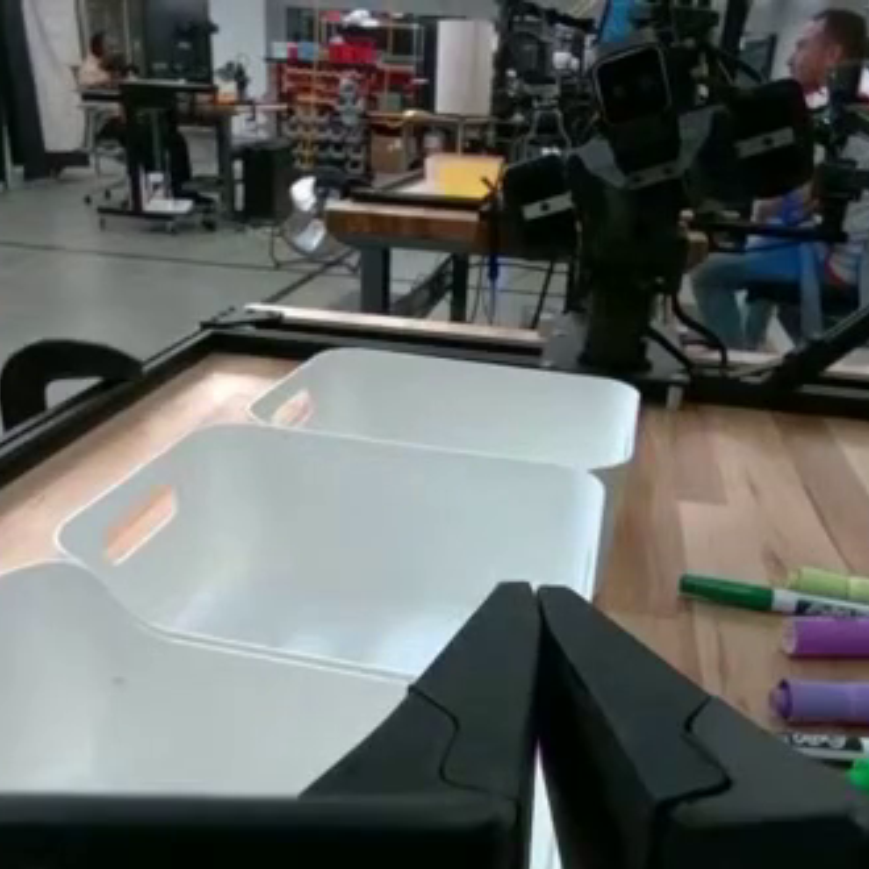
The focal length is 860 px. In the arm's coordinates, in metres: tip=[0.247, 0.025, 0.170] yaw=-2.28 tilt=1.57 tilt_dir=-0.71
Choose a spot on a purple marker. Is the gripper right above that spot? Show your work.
Purple marker: at (843, 701)
Spot straight below the gripper: below the picture
Error right in the picture: about 0.152 m
Error up in the picture: about 0.205 m
Picture right, in the arm's axes = (cos(yaw), sin(yaw)) = (cos(-2.28), sin(-2.28)) = (-0.651, -0.759)
Picture up, in the arm's axes = (-sin(yaw), cos(yaw)) = (0.759, -0.651)
Move = error right * picture right + error up * picture up = 0.152 * (-0.651, -0.759) + 0.205 * (0.759, -0.651) = (0.057, -0.249) m
New position = tip + move = (0.247, 0.025) + (0.057, -0.249) = (0.304, -0.224) m
Distance to move = sqrt(0.057^2 + (-0.249)^2) = 0.255 m
Lined up (within 0.02 m)? 0.255 >= 0.02, so no
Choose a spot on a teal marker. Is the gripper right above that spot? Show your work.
Teal marker: at (704, 588)
Spot straight below the gripper: below the picture
Error right in the picture: about 0.117 m
Error up in the picture: about 0.298 m
Picture right, in the arm's axes = (cos(yaw), sin(yaw)) = (cos(-2.28), sin(-2.28)) = (-0.651, -0.759)
Picture up, in the arm's axes = (-sin(yaw), cos(yaw)) = (0.759, -0.651)
Move = error right * picture right + error up * picture up = 0.117 * (-0.651, -0.759) + 0.298 * (0.759, -0.651) = (0.150, -0.283) m
New position = tip + move = (0.247, 0.025) + (0.150, -0.283) = (0.397, -0.258) m
Distance to move = sqrt(0.150^2 + (-0.283)^2) = 0.320 m
Lined up (within 0.02 m)? 0.320 >= 0.02, so no
